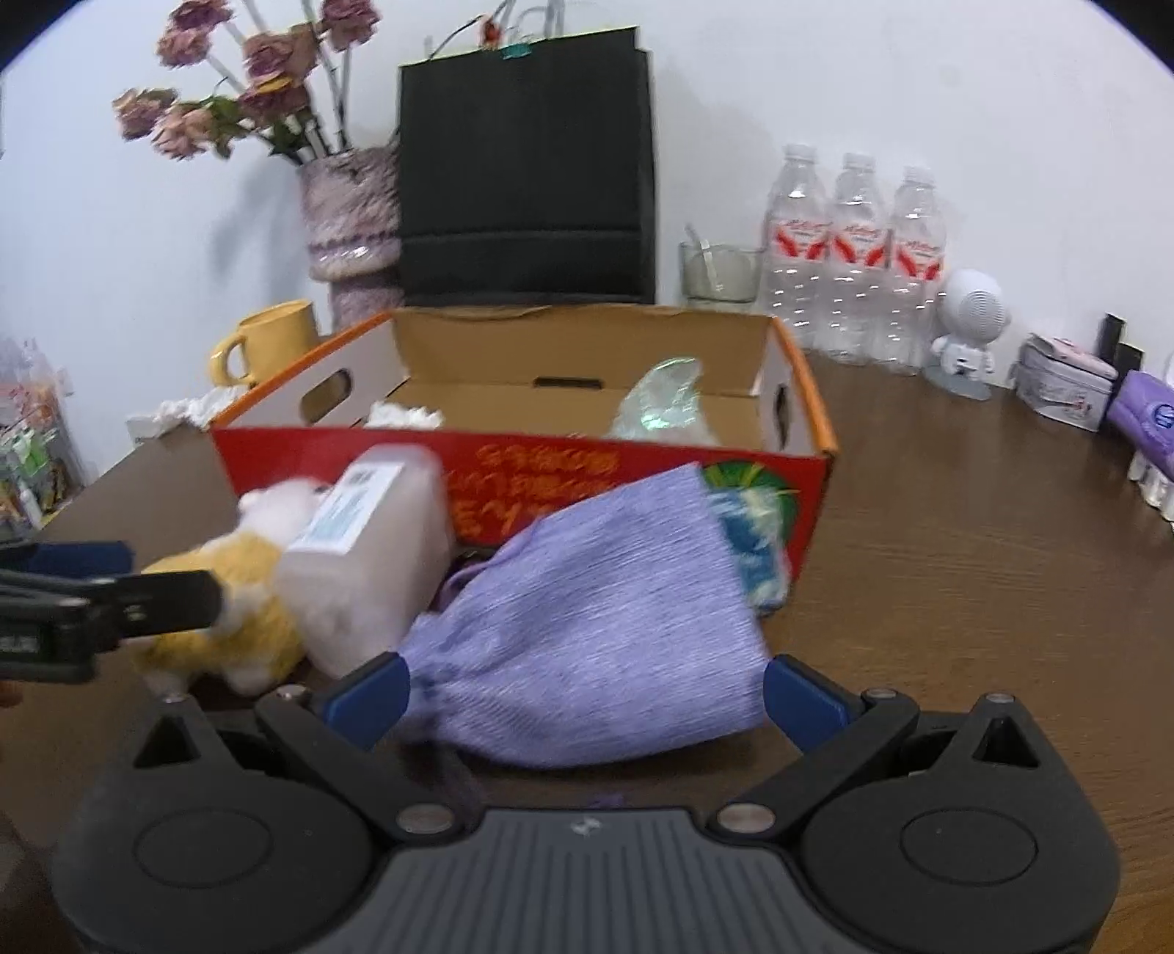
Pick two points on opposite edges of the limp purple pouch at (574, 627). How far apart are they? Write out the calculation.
True size ≈ 9.1 cm
Opposite edges: (557, 512), (596, 765)
Size in pixels = sqrt((596 - 557)^2 + (765 - 512)^2) = 256 px
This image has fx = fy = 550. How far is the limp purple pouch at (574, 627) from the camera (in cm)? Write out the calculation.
Distance from the camera = focal length * true size / size in pixels = 550 * 9.1 / 256 = 19.6 cm
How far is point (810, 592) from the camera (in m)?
0.246
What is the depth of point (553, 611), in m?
0.194
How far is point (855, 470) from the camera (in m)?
0.339
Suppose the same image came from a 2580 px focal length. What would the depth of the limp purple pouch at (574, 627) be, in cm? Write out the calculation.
Distance from the camera = focal length * true size / size in pixels = 2580 * 9.1 / 256 = 91.7 cm
